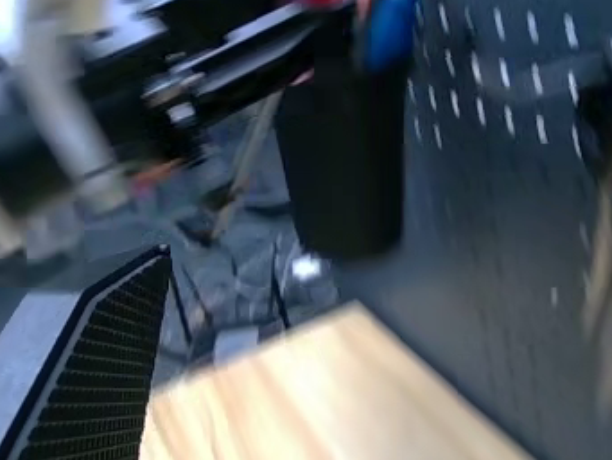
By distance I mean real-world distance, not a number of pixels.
Please estimate how far point (507, 6) lies from point (519, 320).
Approximately 17.5 cm
Report the depth value at point (519, 320).
Approximately 38.2 cm
Identify the one closer to the camera: point (314, 369) or point (130, 185).
Point (130, 185)
Between point (507, 6) and point (162, 96), what's closest to the camera?
Point (162, 96)
Depth estimate for point (508, 194), please.
Approximately 34.0 cm
Range to point (128, 13)?
Approximately 21.9 cm
